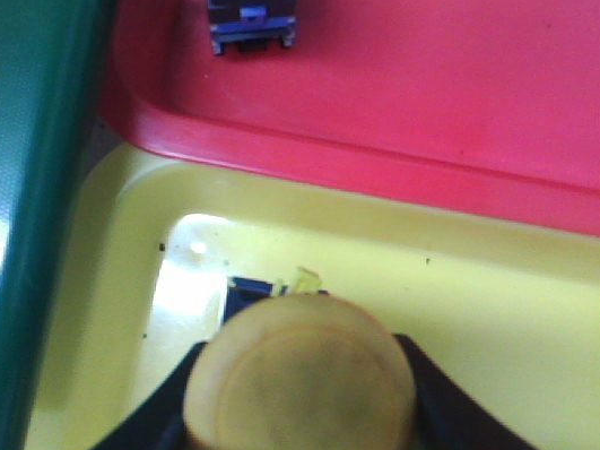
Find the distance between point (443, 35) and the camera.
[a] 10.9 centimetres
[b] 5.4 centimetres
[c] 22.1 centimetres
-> [c] 22.1 centimetres
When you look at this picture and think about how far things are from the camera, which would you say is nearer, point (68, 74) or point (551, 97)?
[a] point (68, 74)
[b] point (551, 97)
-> [a] point (68, 74)
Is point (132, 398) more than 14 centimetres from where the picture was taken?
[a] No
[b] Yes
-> [b] Yes
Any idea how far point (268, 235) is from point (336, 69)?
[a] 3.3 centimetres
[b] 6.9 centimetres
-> [b] 6.9 centimetres
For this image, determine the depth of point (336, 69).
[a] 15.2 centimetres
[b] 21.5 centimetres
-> [b] 21.5 centimetres
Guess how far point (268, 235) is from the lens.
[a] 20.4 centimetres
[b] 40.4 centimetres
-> [a] 20.4 centimetres
